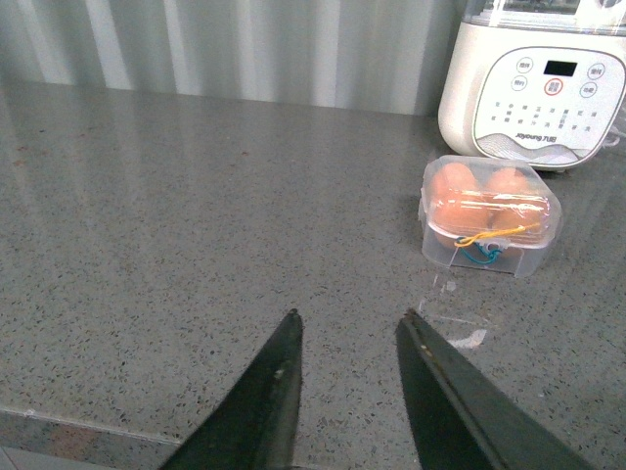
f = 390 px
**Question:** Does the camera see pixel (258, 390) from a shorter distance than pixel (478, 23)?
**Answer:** Yes.

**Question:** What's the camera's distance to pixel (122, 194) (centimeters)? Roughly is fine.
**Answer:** 42

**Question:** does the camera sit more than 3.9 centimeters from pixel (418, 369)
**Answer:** Yes.

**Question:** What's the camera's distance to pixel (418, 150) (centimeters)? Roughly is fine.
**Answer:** 58

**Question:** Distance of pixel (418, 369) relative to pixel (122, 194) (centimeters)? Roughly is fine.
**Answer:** 41

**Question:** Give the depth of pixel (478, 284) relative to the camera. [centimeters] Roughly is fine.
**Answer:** 32

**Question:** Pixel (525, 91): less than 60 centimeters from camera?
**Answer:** Yes.

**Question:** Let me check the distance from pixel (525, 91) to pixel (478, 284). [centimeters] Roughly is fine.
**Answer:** 28

